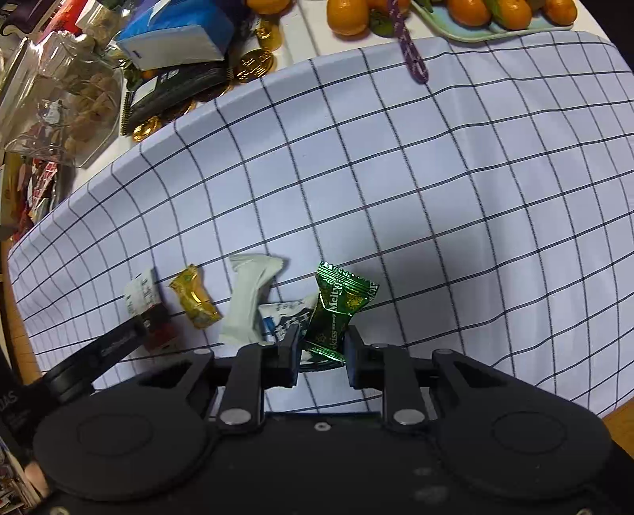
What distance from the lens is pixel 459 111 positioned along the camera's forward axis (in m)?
0.182

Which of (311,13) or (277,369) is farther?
(311,13)

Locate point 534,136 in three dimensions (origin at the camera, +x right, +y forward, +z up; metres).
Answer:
(0.164, 0.172, 0.099)

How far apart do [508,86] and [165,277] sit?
343 mm

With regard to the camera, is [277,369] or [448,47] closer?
[277,369]

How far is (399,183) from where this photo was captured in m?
0.198

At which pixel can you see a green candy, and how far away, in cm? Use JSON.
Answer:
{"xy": [337, 313], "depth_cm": 13.5}

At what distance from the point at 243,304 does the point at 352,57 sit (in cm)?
20.1

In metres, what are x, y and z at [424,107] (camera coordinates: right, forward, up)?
(0.075, 0.191, 0.116)

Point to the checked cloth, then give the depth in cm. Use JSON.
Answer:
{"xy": [396, 198], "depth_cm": 19.9}

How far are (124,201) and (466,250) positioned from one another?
0.980 ft

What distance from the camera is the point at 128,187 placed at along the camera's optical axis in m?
0.226

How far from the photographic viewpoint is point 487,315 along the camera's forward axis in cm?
18.3

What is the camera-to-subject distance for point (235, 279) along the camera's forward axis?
20.6cm

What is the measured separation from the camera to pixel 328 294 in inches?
5.32

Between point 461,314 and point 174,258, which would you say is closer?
point 461,314

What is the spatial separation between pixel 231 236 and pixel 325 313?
0.127m

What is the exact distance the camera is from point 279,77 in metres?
0.187

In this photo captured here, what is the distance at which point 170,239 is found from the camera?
0.242 m
